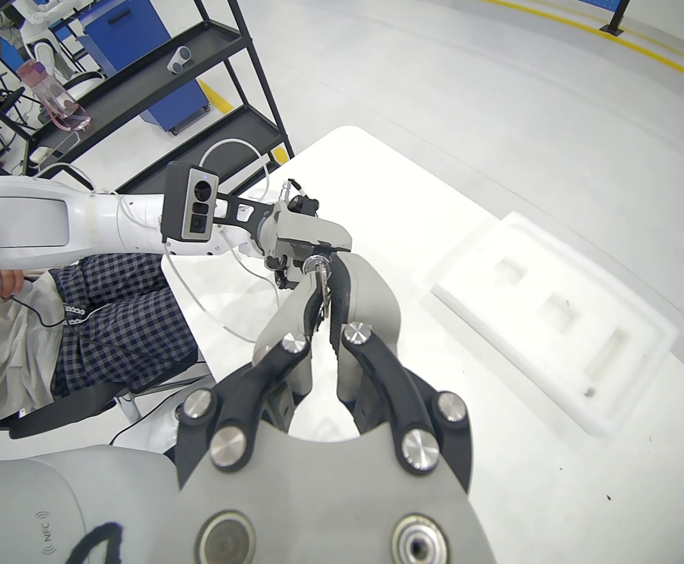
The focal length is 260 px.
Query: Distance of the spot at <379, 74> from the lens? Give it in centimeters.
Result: 179.0 centimeters.
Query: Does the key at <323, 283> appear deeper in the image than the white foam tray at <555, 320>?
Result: No.
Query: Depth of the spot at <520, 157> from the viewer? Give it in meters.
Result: 1.252 meters.
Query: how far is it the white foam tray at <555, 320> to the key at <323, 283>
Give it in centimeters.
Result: 42.9 centimeters.
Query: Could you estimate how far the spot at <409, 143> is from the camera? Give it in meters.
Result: 1.435 meters.
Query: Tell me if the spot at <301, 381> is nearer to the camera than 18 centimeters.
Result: Yes.
